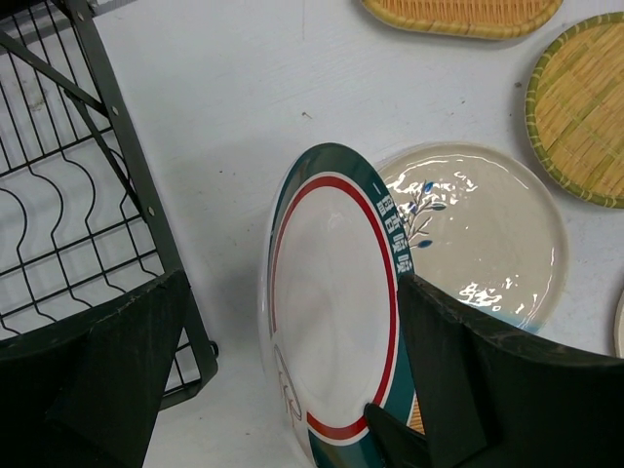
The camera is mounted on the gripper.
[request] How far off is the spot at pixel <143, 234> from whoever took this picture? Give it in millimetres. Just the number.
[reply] 362
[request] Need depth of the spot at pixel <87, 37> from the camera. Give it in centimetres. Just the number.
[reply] 33.4
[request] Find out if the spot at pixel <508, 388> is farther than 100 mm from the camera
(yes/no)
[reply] No
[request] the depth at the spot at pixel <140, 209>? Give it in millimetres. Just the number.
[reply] 314
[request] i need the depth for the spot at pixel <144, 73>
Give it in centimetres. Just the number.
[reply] 37.1
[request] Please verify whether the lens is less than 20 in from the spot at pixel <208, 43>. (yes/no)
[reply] Yes
